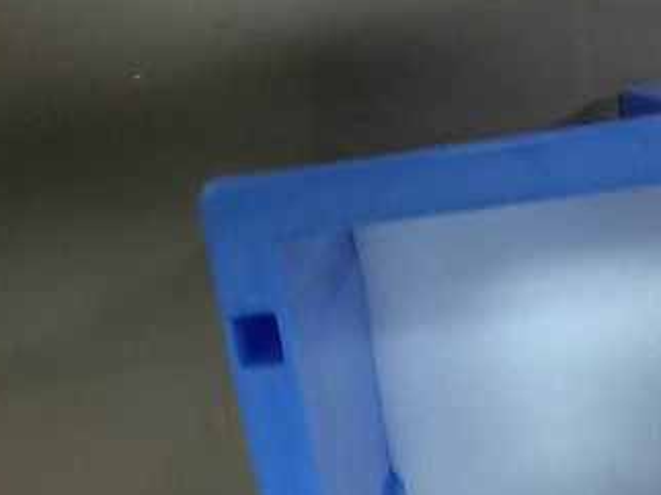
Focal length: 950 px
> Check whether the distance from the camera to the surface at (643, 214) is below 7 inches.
Nope.
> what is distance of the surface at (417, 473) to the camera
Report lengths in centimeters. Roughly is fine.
27
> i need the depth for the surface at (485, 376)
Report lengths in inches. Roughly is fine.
10
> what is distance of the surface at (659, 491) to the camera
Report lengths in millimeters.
259
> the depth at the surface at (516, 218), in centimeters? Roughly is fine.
25
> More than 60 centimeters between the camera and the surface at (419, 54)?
Nope.
